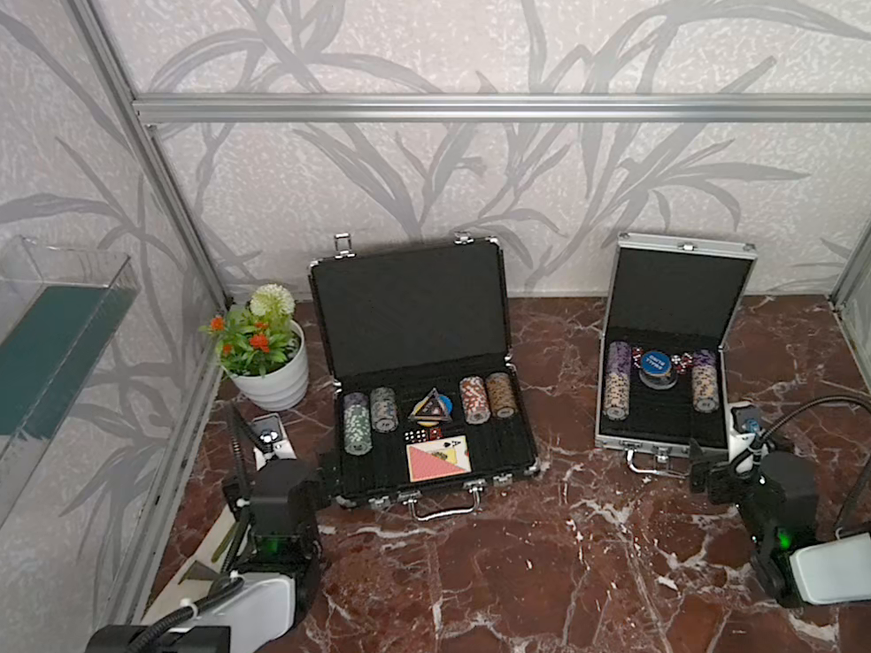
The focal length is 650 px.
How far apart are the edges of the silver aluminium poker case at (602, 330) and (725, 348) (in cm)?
21.1
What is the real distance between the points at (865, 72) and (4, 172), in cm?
113.0
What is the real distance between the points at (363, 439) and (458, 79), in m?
0.55
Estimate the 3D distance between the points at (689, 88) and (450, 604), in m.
0.81
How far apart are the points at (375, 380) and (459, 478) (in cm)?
22.2
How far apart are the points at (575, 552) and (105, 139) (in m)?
0.89
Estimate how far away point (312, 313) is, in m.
1.01
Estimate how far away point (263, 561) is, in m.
0.70
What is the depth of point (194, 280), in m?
1.18
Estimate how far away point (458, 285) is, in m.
1.03
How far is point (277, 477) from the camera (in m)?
0.70
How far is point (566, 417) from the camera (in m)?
1.07
